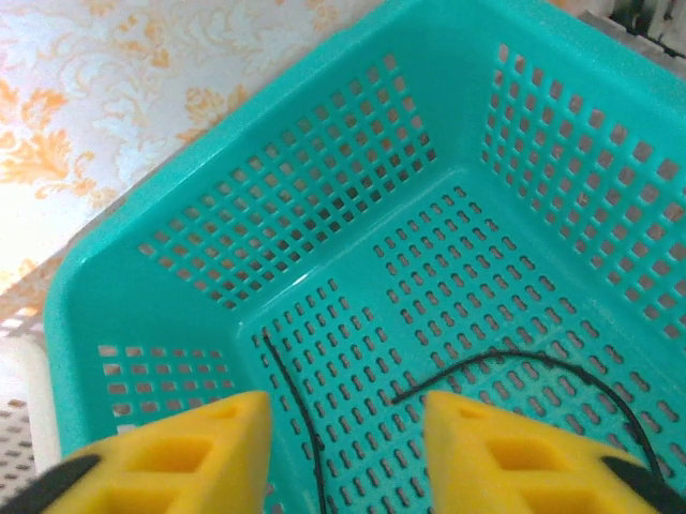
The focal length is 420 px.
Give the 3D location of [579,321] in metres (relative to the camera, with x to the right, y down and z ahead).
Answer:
(0.118, 0.035, 0.211)

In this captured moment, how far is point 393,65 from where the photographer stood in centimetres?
20.8

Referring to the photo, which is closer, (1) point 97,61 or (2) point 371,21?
(1) point 97,61

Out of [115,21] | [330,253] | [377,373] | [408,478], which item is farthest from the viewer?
[330,253]

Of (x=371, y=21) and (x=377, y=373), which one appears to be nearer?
(x=371, y=21)

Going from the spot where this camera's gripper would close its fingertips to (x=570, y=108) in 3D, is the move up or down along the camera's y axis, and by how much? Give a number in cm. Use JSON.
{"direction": "up", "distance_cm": 9.4}

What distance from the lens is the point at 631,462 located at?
63 mm

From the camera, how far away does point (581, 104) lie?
16.4cm

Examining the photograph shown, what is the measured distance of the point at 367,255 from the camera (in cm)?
26.6

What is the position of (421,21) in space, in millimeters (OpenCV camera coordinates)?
(35, -109, 195)

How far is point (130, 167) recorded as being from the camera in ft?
0.677

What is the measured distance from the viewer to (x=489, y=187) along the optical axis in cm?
25.2

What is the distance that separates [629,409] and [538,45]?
0.164 meters

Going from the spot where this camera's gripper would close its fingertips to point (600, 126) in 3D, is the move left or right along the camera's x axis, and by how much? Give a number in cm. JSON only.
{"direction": "right", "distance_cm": 9.7}

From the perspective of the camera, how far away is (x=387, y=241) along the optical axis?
26.7 centimetres

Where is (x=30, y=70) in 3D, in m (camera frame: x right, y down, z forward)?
(-0.120, -0.069, 0.157)

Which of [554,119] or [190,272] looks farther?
[190,272]

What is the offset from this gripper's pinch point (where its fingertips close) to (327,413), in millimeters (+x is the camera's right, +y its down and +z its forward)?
(-12, 56, 145)

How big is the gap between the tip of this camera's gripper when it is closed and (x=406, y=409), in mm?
145

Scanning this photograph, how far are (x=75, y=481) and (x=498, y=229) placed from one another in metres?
0.229

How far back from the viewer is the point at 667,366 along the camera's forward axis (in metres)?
0.189

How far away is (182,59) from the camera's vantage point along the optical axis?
18.2 centimetres

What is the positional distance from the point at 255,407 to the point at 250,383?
192mm

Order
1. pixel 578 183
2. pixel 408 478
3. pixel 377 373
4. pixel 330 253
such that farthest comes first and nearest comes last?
1. pixel 330 253
2. pixel 377 373
3. pixel 408 478
4. pixel 578 183

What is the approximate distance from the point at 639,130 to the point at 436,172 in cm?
12.8

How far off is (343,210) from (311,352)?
0.292 feet

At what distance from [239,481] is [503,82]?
7.63 inches
